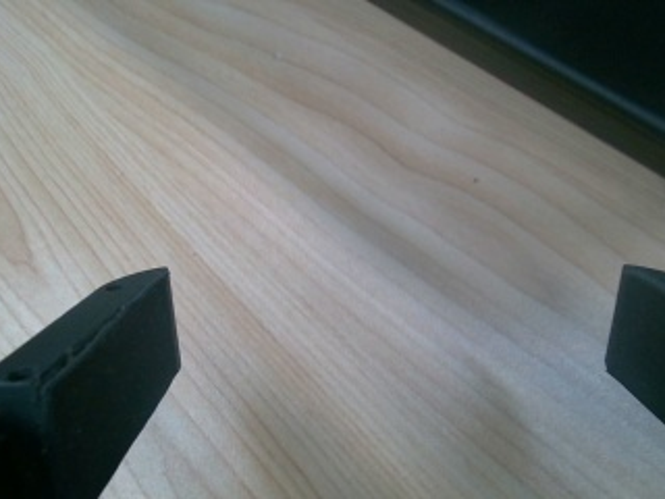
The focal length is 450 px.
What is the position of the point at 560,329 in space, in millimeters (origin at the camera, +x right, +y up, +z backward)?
(69, -24, -134)

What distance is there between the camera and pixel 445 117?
0.176m

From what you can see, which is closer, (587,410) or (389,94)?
(587,410)

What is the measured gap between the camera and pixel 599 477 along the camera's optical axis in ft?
0.380

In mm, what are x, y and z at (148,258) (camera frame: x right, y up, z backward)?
(-61, -3, -152)

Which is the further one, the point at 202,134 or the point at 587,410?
the point at 202,134

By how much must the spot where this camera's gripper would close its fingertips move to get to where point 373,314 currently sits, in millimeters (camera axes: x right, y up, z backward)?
(0, -14, -27)

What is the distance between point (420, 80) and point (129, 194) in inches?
4.80

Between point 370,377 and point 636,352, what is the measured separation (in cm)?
6.9

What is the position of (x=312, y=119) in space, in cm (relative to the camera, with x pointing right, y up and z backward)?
(-0.8, 5.0, -17.6)

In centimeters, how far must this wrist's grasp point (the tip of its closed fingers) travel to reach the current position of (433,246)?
4.3

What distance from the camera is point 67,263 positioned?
152 millimetres

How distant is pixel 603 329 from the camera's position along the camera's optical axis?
0.136 m

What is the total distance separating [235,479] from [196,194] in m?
0.094

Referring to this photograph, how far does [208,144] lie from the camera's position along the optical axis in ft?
0.562

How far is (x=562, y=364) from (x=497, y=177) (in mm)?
69

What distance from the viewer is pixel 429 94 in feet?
0.597

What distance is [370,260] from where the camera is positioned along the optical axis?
0.147 m

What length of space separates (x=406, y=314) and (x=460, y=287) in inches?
0.78

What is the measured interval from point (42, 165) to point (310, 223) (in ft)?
0.335

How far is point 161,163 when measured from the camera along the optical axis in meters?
0.168

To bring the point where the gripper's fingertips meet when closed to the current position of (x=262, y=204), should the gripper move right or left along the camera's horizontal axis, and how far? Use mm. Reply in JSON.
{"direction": "left", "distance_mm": 37}

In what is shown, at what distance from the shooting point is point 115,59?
0.629 feet

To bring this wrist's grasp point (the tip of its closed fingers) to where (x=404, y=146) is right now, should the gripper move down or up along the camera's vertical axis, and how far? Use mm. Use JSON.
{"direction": "up", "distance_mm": 45}
